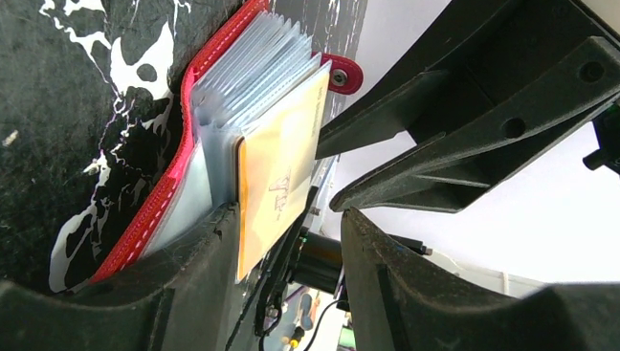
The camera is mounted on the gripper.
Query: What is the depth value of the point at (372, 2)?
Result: roughly 573 millimeters
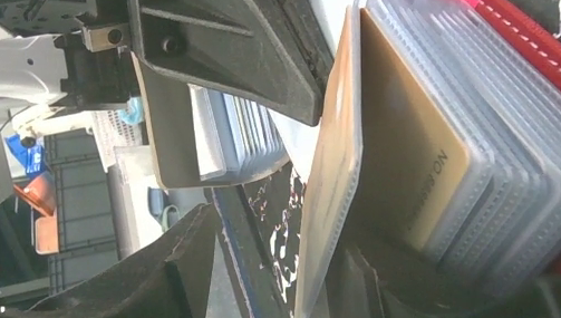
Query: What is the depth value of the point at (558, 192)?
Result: roughly 81 millimeters
